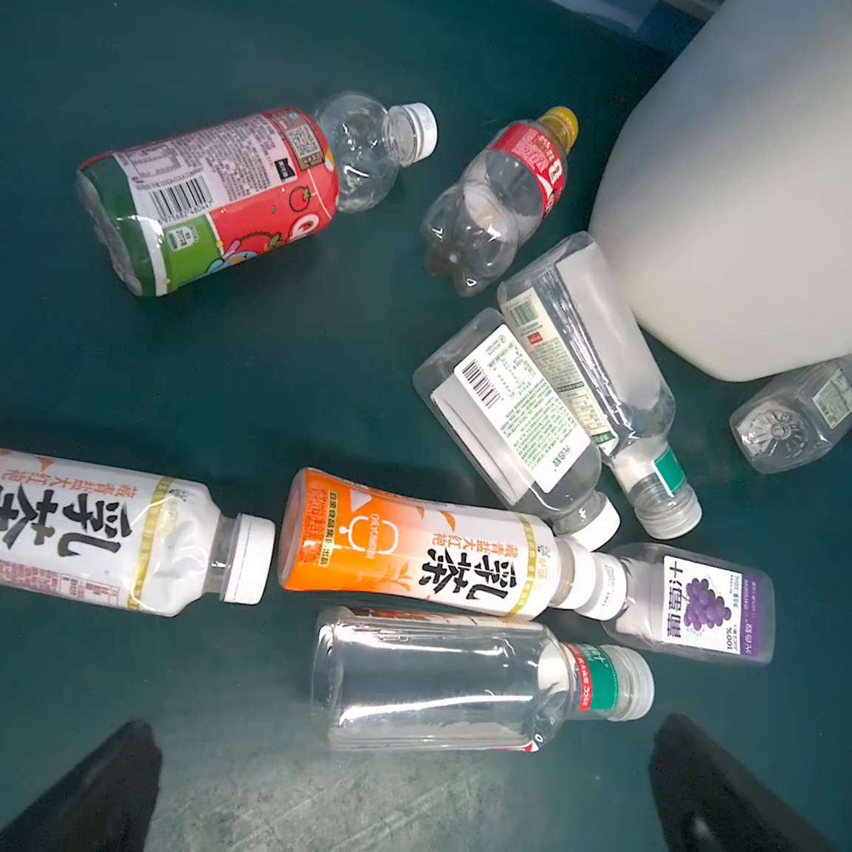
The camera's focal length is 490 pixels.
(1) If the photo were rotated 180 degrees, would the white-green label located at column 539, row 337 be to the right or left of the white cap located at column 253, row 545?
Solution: left
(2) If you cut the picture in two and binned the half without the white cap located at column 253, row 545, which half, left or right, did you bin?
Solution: right
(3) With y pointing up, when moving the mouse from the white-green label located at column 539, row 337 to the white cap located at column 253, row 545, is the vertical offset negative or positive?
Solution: negative
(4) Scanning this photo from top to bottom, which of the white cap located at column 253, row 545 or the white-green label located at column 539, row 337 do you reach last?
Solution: the white cap
